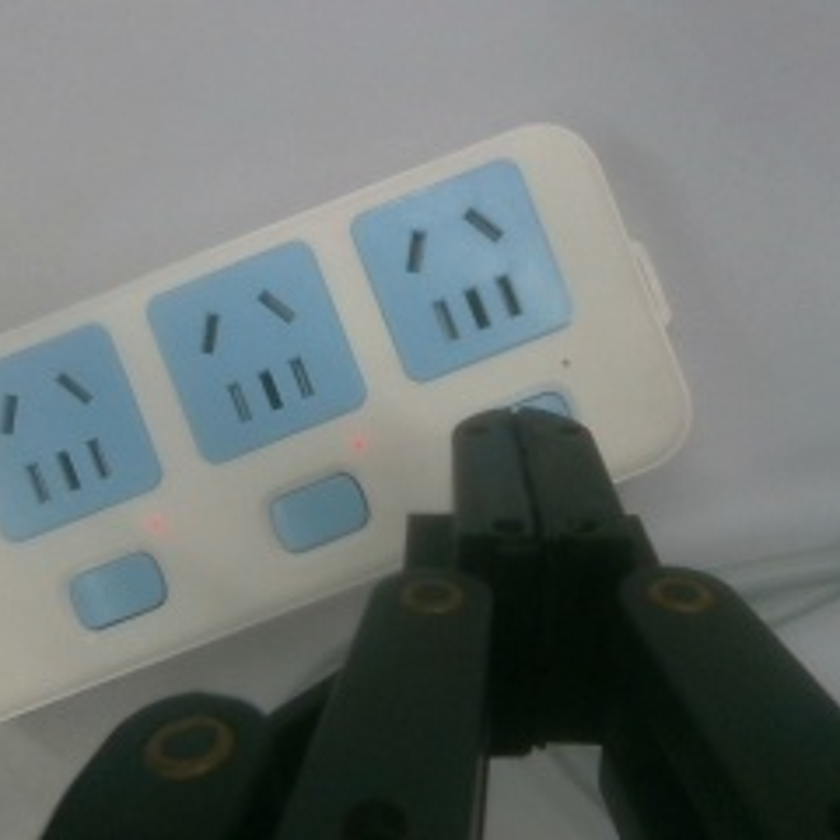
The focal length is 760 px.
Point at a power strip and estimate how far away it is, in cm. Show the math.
Pixel: (145, 474)
Edge pixels: (182, 260), (315, 595)
Size in the image = √((315 - 182)² + (595 - 260)²) = 360 px
Real size ≈ 6.9 cm
Distance from the camera = focal length × real size / size in the image = 760 × 6.9 / 360 = 14.6 cm
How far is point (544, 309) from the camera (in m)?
0.143
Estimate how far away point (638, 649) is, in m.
0.067
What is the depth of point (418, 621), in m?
0.069
